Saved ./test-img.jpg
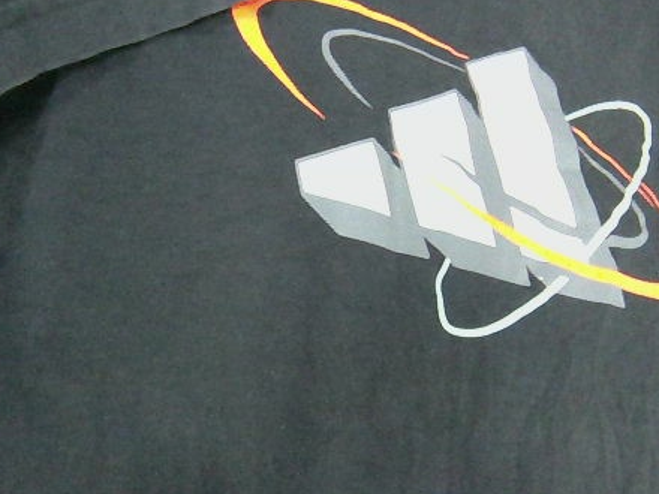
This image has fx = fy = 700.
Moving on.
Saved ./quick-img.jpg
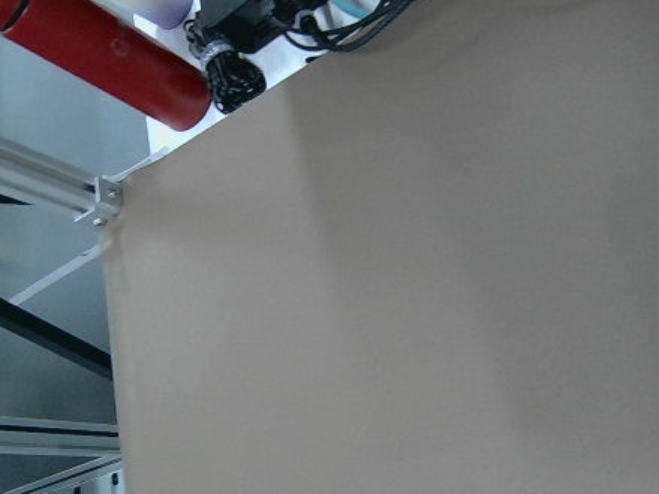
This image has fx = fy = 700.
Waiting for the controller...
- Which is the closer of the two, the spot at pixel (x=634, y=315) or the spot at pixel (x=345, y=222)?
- The spot at pixel (x=634, y=315)
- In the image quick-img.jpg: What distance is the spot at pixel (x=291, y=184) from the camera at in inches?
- About 20.8 in
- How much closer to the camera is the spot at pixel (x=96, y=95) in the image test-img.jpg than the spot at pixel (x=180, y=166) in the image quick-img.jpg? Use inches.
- 15.0 in
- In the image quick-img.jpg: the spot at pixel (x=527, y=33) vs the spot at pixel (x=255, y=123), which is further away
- The spot at pixel (x=255, y=123)
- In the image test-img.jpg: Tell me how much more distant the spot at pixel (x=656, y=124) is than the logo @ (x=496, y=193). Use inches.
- About 2.0 in
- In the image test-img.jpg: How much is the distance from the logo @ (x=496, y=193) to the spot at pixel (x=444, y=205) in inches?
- About 1.2 in
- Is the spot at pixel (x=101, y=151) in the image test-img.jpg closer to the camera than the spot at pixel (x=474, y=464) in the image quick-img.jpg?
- Yes
